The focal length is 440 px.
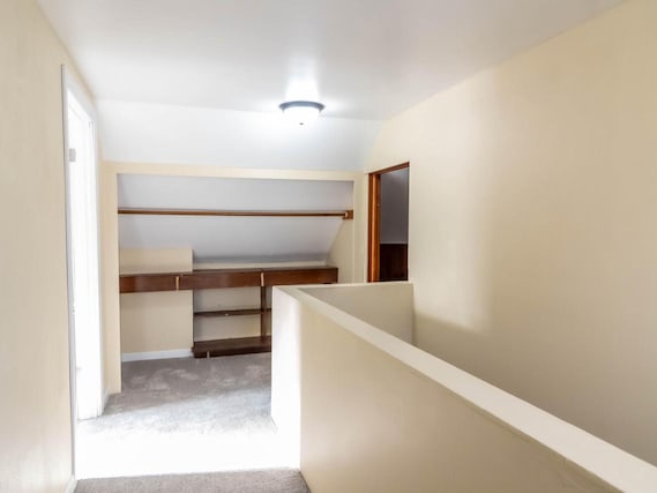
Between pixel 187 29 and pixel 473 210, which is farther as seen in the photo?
pixel 473 210

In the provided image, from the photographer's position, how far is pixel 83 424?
2.91 meters

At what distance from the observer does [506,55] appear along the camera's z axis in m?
2.25

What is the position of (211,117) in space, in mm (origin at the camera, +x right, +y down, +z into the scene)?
(-875, -969, 3303)

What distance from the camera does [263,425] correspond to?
9.50 feet

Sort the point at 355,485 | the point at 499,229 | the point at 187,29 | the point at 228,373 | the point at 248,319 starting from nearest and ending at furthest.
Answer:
the point at 355,485
the point at 187,29
the point at 499,229
the point at 228,373
the point at 248,319

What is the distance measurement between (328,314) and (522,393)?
1116 mm

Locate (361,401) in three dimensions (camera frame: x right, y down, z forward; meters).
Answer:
(0.12, 0.54, 1.54)

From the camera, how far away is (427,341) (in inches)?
120

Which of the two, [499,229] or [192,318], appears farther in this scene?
[192,318]

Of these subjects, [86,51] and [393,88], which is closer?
[86,51]

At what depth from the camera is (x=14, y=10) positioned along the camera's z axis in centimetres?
149

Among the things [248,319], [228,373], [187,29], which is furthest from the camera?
[248,319]

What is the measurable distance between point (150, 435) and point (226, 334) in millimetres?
2170

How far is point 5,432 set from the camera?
1358 mm

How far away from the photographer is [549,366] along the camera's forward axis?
6.84 feet

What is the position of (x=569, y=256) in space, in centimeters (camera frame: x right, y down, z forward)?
(107, 5, 196)

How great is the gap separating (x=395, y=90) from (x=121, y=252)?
3.06m

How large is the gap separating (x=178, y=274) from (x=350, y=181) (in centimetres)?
189

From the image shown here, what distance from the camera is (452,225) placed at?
2806 mm

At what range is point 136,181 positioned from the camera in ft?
12.2

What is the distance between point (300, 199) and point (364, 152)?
82 centimetres

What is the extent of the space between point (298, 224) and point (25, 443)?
3282mm
